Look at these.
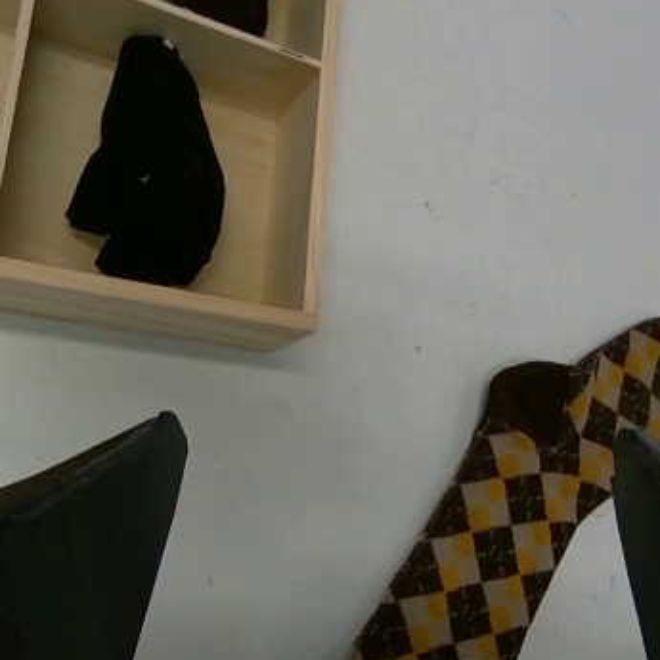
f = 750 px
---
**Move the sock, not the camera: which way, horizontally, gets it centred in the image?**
left

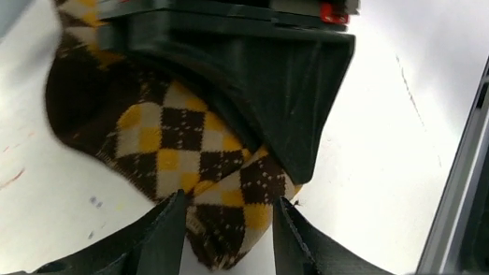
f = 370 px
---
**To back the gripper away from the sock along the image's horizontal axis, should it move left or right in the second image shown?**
right

